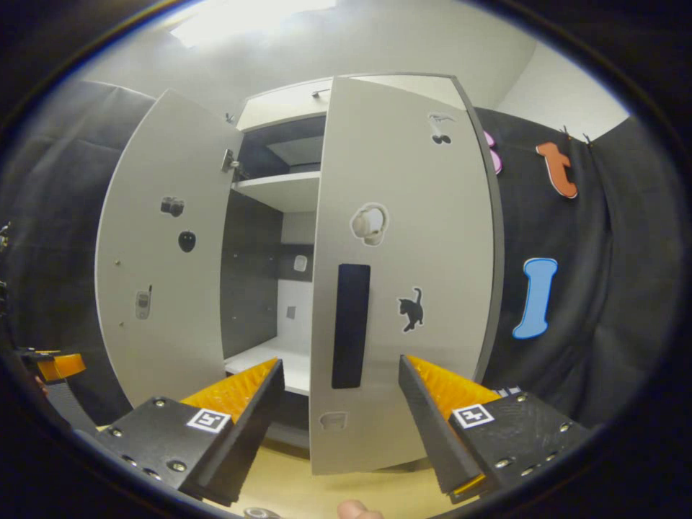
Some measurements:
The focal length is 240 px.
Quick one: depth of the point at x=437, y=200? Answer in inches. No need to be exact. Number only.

11

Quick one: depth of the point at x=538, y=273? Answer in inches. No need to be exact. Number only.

22

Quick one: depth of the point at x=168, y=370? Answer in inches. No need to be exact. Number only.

10

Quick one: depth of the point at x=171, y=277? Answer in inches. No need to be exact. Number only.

11

